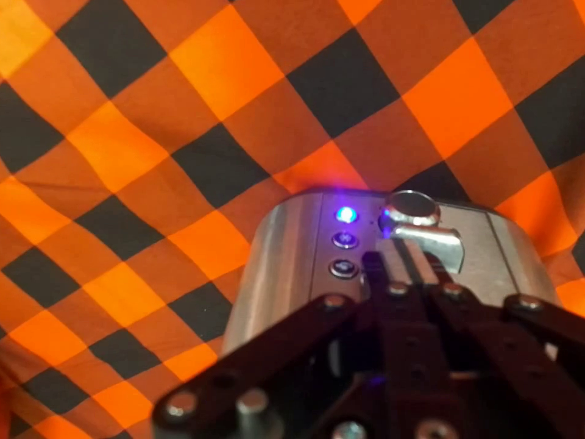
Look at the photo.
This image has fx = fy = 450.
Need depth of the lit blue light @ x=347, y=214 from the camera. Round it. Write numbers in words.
Twenty centimetres
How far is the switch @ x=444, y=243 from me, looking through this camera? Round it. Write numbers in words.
Eighteen centimetres
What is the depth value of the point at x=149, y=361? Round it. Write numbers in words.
Thirty-three centimetres
